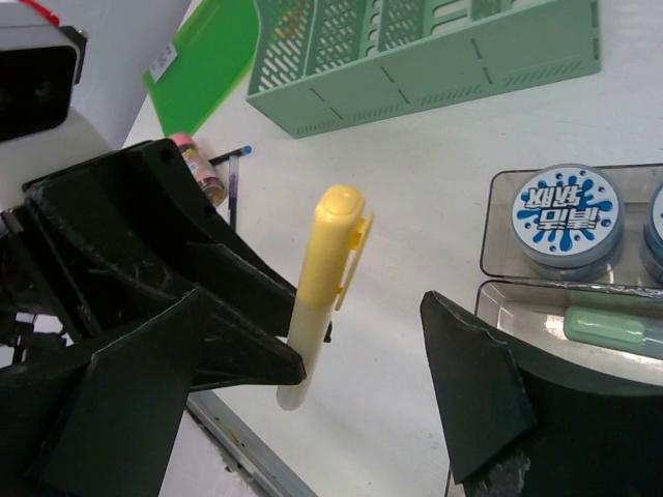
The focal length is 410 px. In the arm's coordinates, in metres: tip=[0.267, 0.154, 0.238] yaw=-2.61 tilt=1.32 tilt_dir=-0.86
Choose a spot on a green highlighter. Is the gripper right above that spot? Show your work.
Green highlighter: at (604, 328)
Going straight down, the gripper lands at: (314, 299)
Error right in the picture ~ 0.089 m
Error up in the picture ~ 0.014 m, after correcting for the viewing angle (in raw pixels, the point is below the landing spot)
Picture right, in the arm's axes = (cos(yaw), sin(yaw)) = (cos(-2.61), sin(-2.61)) = (-0.862, -0.507)
Picture up, in the arm's axes = (-sin(yaw), cos(yaw)) = (0.507, -0.862)
Move = error right * picture right + error up * picture up = 0.089 * (-0.862, -0.507) + 0.014 * (0.507, -0.862) = (-0.070, -0.057) m
New position = tip + move = (0.267, 0.154) + (-0.070, -0.057) = (0.197, 0.097) m
Distance to move = sqrt((-0.070)**2 + (-0.057)**2) = 0.090 m
Lined up (within 0.02 m)? 0.090 >= 0.02, so no
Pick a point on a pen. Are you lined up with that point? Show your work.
Pen: at (339, 232)
Going straight down, the gripper lands at: (314, 299)
Error right in the picture ~ 0.025 m
Error up in the picture ~ 0.012 m
Picture right, in the arm's axes = (cos(yaw), sin(yaw)) = (cos(-2.61), sin(-2.61)) = (-0.862, -0.507)
Picture up, in the arm's axes = (-sin(yaw), cos(yaw)) = (0.507, -0.862)
Move = error right * picture right + error up * picture up = 0.025 * (-0.862, -0.507) + 0.012 * (0.507, -0.862) = (-0.015, -0.023) m
New position = tip + move = (0.267, 0.154) + (-0.015, -0.023) = (0.252, 0.131) m
Distance to move = sqrt((-0.015)**2 + (-0.023)**2) = 0.027 m
Lined up (within 0.02 m)? 0.027 >= 0.02, so no
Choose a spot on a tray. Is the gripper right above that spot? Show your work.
Tray: at (505, 259)
Going straight down, the gripper lands at: (314, 299)
Error right in the picture ~ 0.033 m
Error up in the picture ~ 0.079 m
Picture right, in the arm's axes = (cos(yaw), sin(yaw)) = (cos(-2.61), sin(-2.61)) = (-0.862, -0.507)
Picture up, in the arm's axes = (-sin(yaw), cos(yaw)) = (0.507, -0.862)
Move = error right * picture right + error up * picture up = 0.033 * (-0.862, -0.507) + 0.079 * (0.507, -0.862) = (0.012, -0.085) m
New position = tip + move = (0.267, 0.154) + (0.012, -0.085) = (0.279, 0.069) m
Distance to move = sqrt(0.012**2 + (-0.085)**2) = 0.086 m
Lined up (within 0.02 m)? 0.086 >= 0.02, so no
